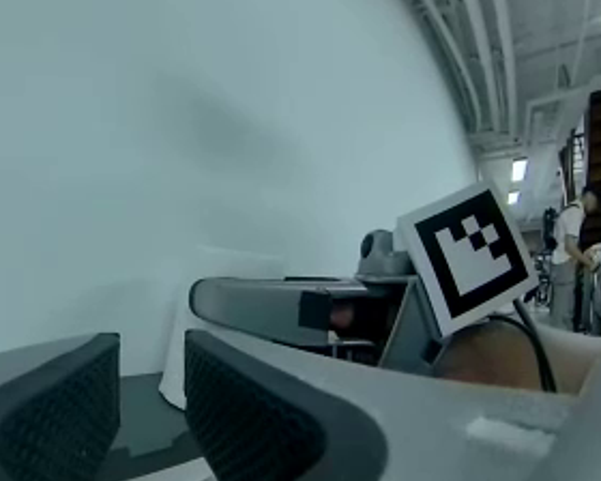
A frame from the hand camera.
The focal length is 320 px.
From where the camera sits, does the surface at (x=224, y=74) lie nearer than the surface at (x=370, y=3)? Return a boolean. true
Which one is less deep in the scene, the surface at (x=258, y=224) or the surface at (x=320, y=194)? the surface at (x=258, y=224)
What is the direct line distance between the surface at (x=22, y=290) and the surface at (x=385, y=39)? 117.7 cm
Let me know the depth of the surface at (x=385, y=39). 99.2 cm
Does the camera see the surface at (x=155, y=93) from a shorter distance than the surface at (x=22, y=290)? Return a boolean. false
